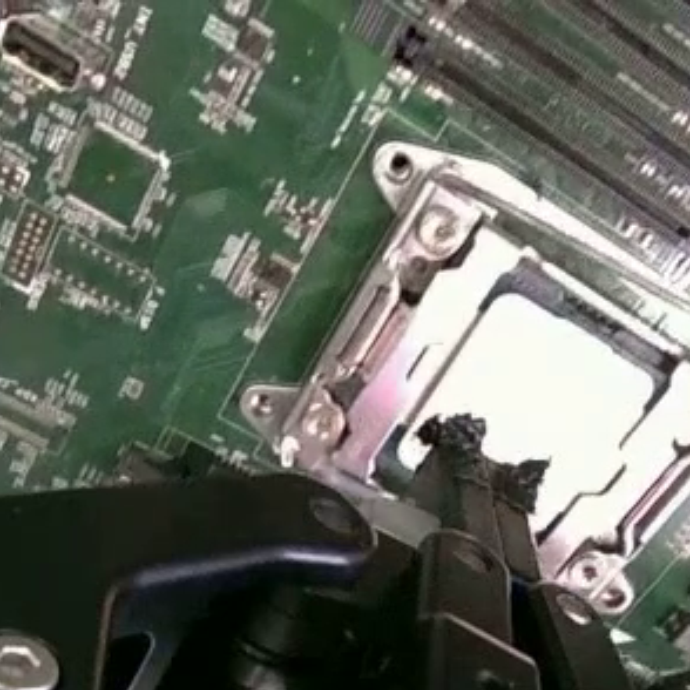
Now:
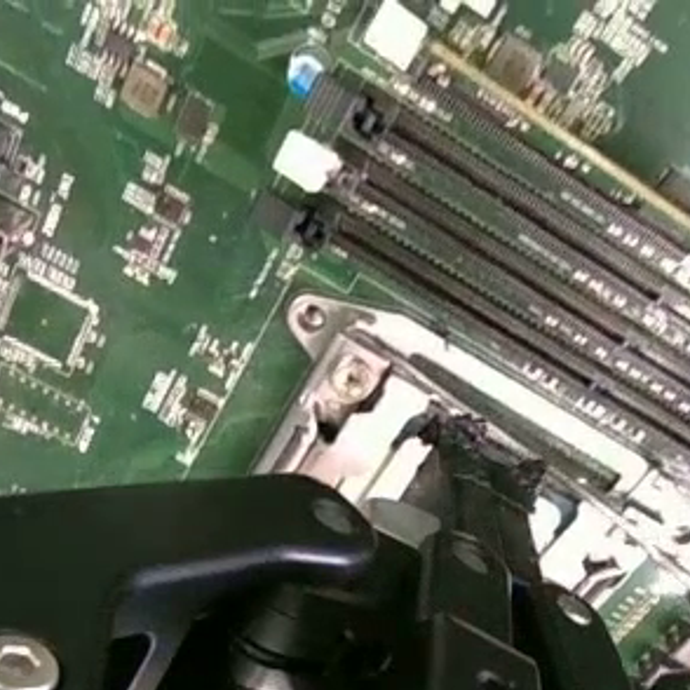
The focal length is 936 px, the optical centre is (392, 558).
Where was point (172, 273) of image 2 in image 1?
[251, 120]
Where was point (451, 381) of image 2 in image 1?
[543, 236]
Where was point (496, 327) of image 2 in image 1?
[594, 172]
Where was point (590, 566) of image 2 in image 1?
[679, 449]
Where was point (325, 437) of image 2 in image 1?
[407, 302]
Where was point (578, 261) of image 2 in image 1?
[681, 98]
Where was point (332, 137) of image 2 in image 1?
out of view
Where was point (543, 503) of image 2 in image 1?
[635, 372]
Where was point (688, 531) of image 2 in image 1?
out of view
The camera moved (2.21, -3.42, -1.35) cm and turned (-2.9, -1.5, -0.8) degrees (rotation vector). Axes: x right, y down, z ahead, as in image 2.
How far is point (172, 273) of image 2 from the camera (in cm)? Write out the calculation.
Same point in image 1: (251, 120)
Lens distortion: small
Without the rotation = (251, 120) rotated by (2.9, 1.5, 0.8) degrees = (279, 61)
Shift in y = 61 − 273 = -212 px
Pixels from centre = 61 − 558 = -497 px
Depth = (focal length × move down − pixels from centre × move ahead) / shift = (936 × (-3.42) − (-497) × (-1.35)) / (-212) = (-3201.12 − 670.95) / (-212) = -3872.07 / (-212) = 18.3 cm
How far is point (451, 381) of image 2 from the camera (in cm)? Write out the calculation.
Same point in image 1: (543, 236)
Lens distortion: small
Without the rotation = (543, 236) rotated by (2.9, 1.5, 0.8) degrees = (576, 183)
Shift in y = 183 − 381 = -198 px
Pixels from centre = 183 − 558 = -375 px
Depth = (focal length × move down − pixels from centre × move ahead) / shift = (936 × (-3.42) − (-375) × (-1.35)) / (-198) = (-3201.12 − 506.25) / (-198) = -3707.37 / (-198) = 18.7 cm
